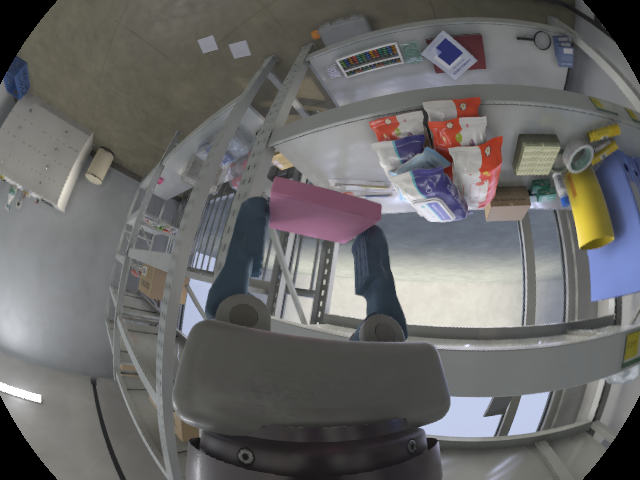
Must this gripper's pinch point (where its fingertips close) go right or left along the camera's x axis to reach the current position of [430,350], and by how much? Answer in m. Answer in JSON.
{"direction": "right", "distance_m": 0.037}

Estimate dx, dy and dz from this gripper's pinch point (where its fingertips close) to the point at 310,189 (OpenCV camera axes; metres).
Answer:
(-0.001, -0.015, -0.031)

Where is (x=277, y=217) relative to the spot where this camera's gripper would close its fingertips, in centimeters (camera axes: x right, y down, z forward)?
(-2.0, -0.5, -0.8)

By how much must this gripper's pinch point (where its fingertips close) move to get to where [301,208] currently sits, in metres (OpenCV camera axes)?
(-0.005, -0.007, -0.024)

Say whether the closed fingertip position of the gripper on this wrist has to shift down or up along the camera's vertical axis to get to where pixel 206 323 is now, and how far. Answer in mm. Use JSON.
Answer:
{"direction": "down", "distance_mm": 27}

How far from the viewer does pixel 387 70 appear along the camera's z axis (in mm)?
595

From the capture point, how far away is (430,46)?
17.01 inches

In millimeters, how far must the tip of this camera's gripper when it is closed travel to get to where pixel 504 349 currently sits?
238

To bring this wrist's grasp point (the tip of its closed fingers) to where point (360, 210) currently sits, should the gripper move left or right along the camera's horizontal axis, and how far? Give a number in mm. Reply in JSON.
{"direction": "right", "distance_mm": 22}

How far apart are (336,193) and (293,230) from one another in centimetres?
4.8

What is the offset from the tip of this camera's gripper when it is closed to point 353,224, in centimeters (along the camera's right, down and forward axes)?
(2.1, 0.0, -1.5)

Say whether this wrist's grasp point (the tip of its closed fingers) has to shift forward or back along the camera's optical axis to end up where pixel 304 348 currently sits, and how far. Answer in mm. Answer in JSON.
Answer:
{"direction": "back", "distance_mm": 78}

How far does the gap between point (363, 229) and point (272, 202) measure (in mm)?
49

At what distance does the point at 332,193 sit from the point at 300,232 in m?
0.047

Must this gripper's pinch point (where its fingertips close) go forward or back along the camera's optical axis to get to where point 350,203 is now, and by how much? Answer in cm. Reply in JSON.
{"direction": "back", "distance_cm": 2.8}

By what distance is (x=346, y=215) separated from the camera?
98 mm

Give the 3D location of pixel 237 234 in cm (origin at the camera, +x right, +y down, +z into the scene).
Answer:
(-3.7, -0.2, 9.1)

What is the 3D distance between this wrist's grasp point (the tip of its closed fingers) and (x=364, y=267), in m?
0.039

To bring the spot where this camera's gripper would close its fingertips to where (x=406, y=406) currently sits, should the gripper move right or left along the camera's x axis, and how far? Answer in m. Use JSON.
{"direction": "right", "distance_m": 0.024}

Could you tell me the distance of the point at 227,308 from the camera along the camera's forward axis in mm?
61
